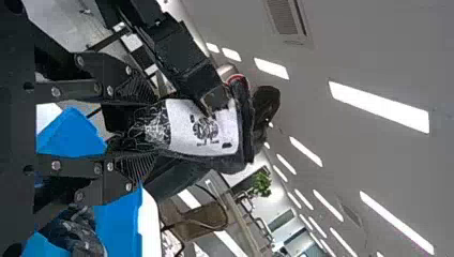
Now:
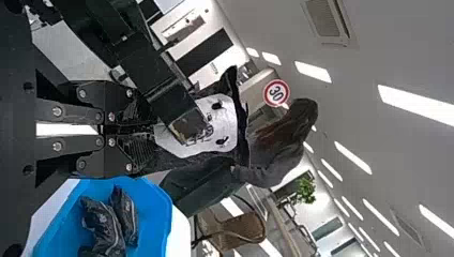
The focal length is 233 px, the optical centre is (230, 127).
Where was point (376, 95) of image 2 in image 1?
[327, 91]
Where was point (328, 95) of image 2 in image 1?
[285, 92]
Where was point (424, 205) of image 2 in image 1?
[364, 191]
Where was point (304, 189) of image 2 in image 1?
[261, 183]
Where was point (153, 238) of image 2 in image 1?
[123, 210]
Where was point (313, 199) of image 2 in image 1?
[269, 193]
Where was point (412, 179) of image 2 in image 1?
[356, 169]
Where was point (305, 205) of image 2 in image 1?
[262, 198]
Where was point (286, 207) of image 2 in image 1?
[243, 201]
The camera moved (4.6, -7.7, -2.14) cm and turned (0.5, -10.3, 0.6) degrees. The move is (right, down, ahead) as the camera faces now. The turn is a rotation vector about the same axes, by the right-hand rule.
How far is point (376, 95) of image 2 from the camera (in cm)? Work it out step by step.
Same point in image 1: (327, 91)
Lens distortion: small
With the camera's turn undone = (327, 91) rotated by (-0.5, 10.3, -0.6) degrees = (380, 88)
Disparity in y = 88 - 95 = -7 px, too small to triangulate
Depth ≈ 317.5 cm
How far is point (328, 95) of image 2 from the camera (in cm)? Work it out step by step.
Same point in image 1: (285, 92)
Lens distortion: small
With the camera's turn undone = (285, 92) rotated by (-0.5, 10.3, -0.6) degrees = (331, 91)
Disparity in y = 91 - 95 = -4 px, too small to triangulate
Depth ≈ 463.5 cm
